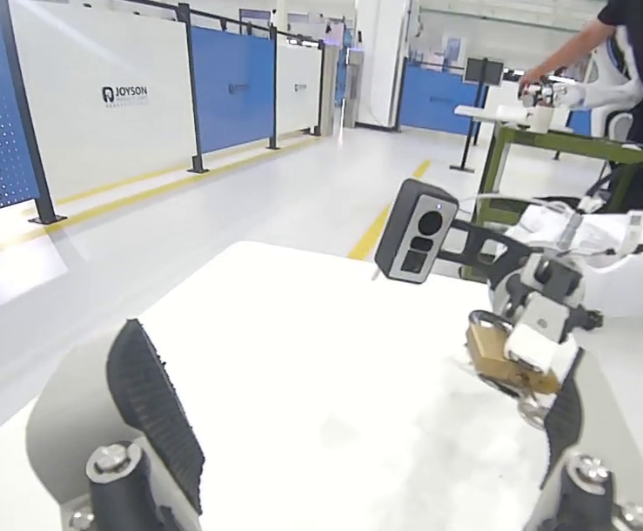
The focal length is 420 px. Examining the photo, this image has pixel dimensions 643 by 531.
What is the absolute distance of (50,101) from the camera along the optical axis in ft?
8.005

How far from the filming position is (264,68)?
14.508ft

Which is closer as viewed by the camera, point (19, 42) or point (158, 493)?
point (158, 493)

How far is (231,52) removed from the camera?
391.5 cm

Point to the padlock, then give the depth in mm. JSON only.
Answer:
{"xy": [495, 358], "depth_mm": 187}

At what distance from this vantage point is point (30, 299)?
1756mm

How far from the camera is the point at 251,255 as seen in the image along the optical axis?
75.6 cm

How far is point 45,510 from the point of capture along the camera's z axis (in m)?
0.305

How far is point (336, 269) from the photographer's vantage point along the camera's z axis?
28.80 inches

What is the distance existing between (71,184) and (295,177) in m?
1.795

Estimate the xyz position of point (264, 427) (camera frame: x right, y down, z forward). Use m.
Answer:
(-0.056, 0.156, 0.393)

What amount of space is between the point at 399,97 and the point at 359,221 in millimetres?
3758

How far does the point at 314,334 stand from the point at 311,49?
17.700ft

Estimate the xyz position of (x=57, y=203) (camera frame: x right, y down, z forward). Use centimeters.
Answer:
(-153.3, -35.5, 265.6)

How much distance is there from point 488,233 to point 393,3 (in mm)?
5744

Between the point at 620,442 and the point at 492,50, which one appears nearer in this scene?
the point at 620,442

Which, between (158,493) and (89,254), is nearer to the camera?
(158,493)

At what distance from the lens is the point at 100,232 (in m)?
2.412
